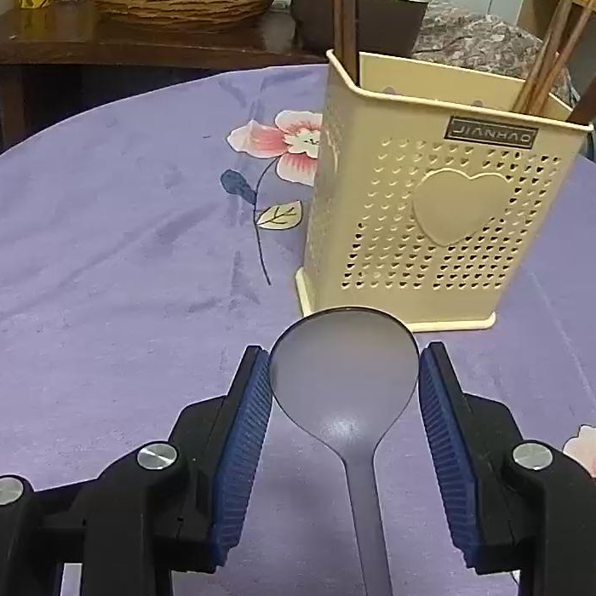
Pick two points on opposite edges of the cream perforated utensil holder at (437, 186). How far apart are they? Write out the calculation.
Physical size ~ 16.8 cm
Opposite edges: (421, 331), (462, 69)
Size in pixels = sqrt((462 - 421)**2 + (331 - 69)**2) = 265 px
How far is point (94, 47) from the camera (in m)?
0.738
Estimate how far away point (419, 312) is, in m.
0.326
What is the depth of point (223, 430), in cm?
8.8
